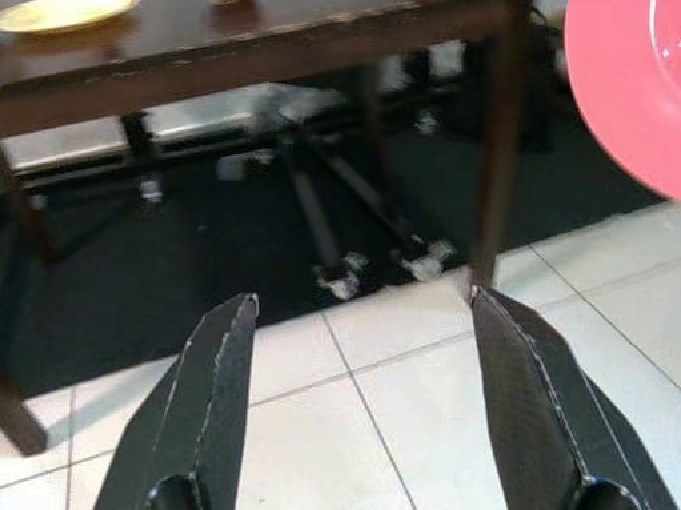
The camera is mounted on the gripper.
the yellow plate near x=67, y=9 distance from lens	79.3 cm
the dark wooden table near x=285, y=27 z distance from camera	68.2 cm
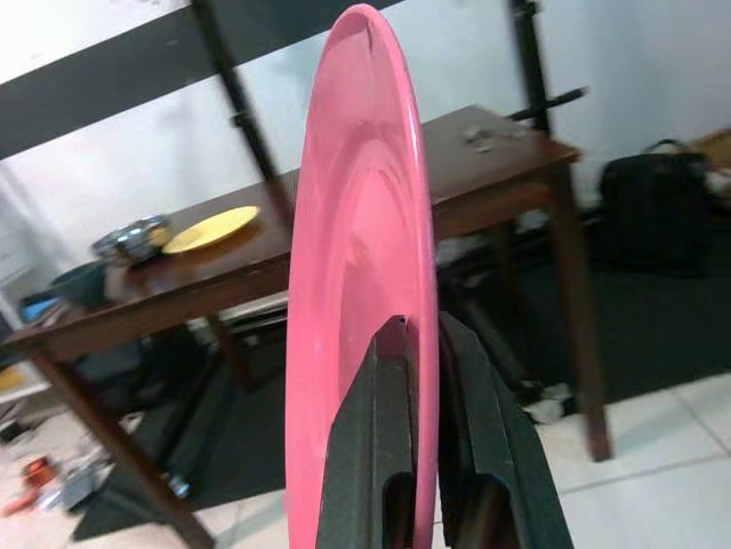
pixel x=648, y=454 distance from lens	91.8 cm
pixel x=668, y=463 z distance from camera	88.9 cm
